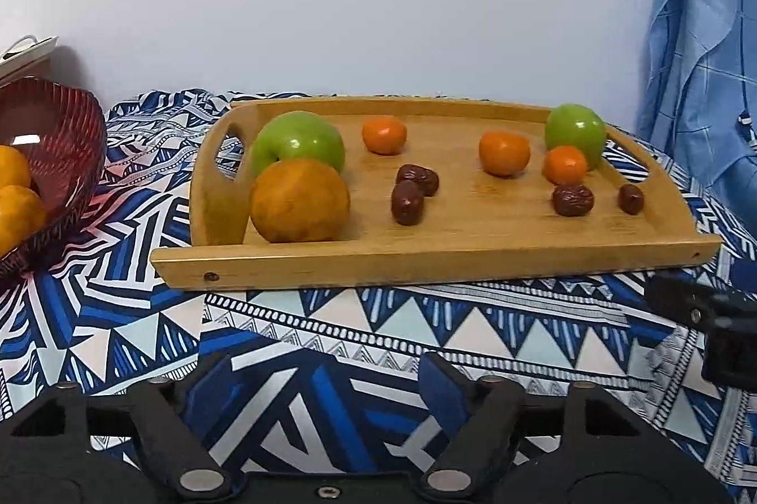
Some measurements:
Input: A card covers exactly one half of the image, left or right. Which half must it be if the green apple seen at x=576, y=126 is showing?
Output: left
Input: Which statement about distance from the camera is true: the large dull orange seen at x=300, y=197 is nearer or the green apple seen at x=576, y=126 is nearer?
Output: the large dull orange is nearer
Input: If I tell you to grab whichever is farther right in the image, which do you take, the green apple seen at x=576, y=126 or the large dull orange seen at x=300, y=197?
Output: the green apple
